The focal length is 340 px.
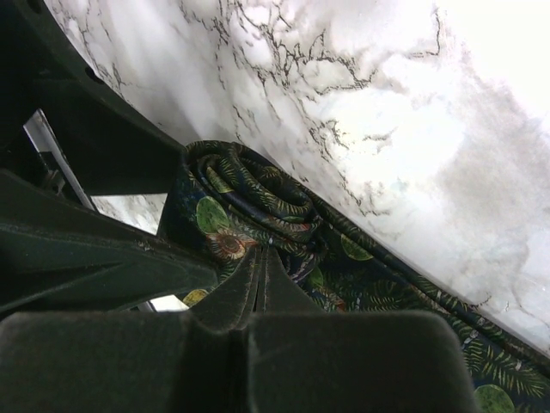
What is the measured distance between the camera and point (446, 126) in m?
0.127

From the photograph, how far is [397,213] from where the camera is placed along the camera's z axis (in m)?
0.145

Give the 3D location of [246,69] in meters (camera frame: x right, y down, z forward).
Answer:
(-0.015, -0.069, 0.167)

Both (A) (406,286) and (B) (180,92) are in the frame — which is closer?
(A) (406,286)

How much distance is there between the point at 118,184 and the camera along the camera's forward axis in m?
0.181

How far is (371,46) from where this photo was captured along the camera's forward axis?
0.134 metres

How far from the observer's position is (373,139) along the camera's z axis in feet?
0.469

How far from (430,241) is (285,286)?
3.00 inches

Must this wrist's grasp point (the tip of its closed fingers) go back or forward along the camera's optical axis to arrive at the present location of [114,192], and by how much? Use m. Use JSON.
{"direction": "forward", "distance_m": 0.035}

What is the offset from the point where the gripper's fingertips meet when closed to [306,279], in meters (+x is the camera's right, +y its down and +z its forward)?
(0.021, 0.016, 0.019)

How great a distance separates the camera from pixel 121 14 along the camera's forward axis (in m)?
0.204

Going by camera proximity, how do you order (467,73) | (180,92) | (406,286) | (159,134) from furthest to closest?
(180,92) → (159,134) → (406,286) → (467,73)

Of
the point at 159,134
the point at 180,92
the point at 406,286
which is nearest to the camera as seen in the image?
the point at 406,286

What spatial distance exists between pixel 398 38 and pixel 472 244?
0.085m

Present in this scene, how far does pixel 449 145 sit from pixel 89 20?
0.770ft

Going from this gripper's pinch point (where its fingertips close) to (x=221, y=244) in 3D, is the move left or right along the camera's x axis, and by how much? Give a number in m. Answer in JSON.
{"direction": "left", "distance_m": 0.018}

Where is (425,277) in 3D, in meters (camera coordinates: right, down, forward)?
(0.064, 0.030, 0.145)

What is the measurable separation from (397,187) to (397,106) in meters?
0.033

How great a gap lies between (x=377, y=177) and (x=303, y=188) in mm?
36

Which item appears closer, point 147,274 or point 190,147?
point 147,274

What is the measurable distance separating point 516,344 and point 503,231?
0.044 m

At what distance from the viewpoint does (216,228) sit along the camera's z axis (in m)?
0.143

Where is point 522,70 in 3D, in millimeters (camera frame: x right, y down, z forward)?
(82, -46, 111)

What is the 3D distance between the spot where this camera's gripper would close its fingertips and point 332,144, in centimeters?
5.8

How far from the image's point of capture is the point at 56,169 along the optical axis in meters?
0.174

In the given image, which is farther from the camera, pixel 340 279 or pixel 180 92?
pixel 180 92

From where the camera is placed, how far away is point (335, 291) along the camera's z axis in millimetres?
161
